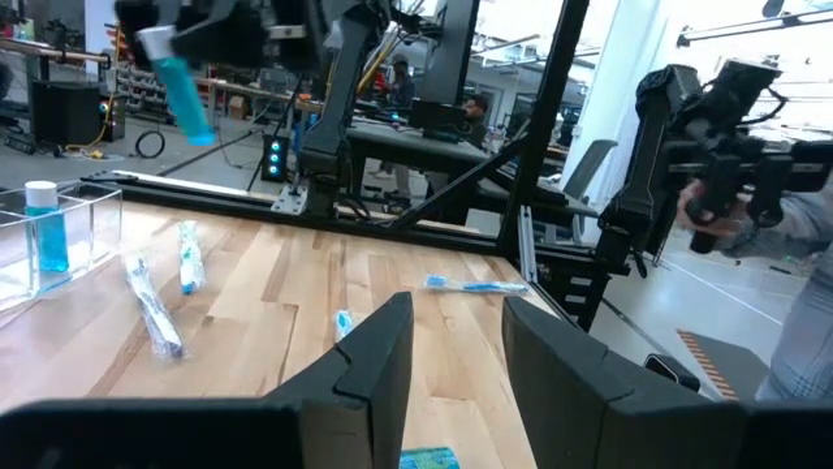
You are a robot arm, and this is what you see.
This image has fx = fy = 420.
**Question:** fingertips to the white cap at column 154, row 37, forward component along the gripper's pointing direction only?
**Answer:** 22.5 centimetres

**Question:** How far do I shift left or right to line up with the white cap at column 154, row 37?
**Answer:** left 19.7 centimetres

